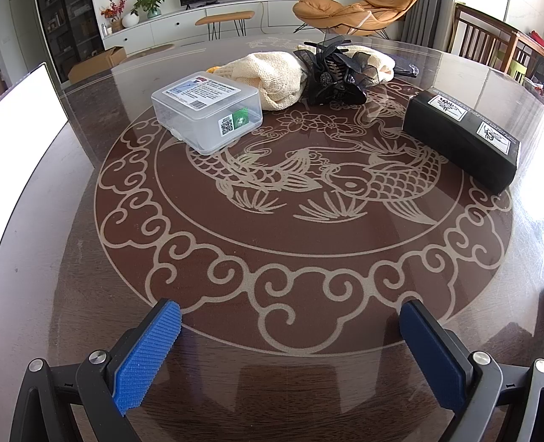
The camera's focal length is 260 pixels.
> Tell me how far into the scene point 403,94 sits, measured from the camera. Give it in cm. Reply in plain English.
The distance between the lens and point 403,94 is 24.2 cm.
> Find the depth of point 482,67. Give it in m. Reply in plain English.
The z-distance from the camera to point 482,67 is 0.390 m.
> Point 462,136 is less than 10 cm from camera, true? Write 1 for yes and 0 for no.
0
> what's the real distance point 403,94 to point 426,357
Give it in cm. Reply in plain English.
The distance of point 403,94 from point 426,357 is about 27.2 cm.
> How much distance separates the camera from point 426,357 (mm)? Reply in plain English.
Point 426,357 appears at a camera distance of 75 mm.
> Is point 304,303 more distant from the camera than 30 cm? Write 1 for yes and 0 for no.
0
